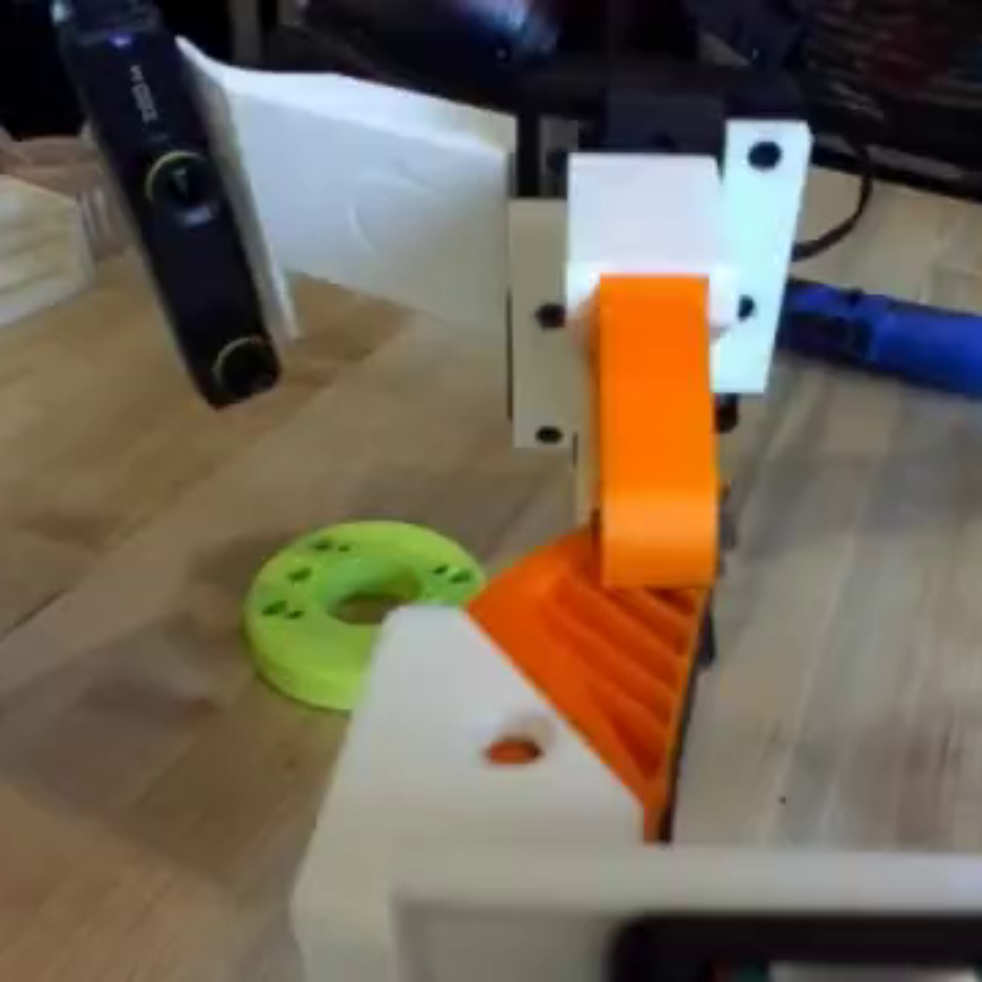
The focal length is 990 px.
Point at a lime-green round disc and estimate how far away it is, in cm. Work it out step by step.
Pixel: (361, 568)
Edges: (262, 676), (424, 530)
Apparent span = sqrt((424 - 262)^2 + (676 - 530)^2) = 218 px
Real span: about 8.6 cm
Depth = focal length * real span / apparent span = 990 * 8.6 / 218 = 39.1 cm
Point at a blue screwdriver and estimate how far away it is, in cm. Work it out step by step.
Pixel: (956, 353)
Edges: (923, 386), (939, 309)
Apparent span = sqrt((939 - 923)^2 + (386 - 309)^2) = 79 px
Real span: about 4.6 cm
Depth = focal length * real span / apparent span = 990 * 4.6 / 79 = 57.6 cm
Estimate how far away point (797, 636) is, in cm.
42.0
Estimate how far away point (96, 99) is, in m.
0.26
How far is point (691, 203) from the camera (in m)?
0.18
